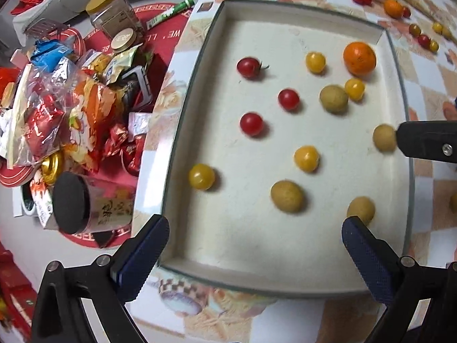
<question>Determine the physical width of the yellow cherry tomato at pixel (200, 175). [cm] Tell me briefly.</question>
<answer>2.2 cm, roughly.</answer>
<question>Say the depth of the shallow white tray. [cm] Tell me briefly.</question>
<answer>Roughly 17.2 cm from the viewpoint.</answer>
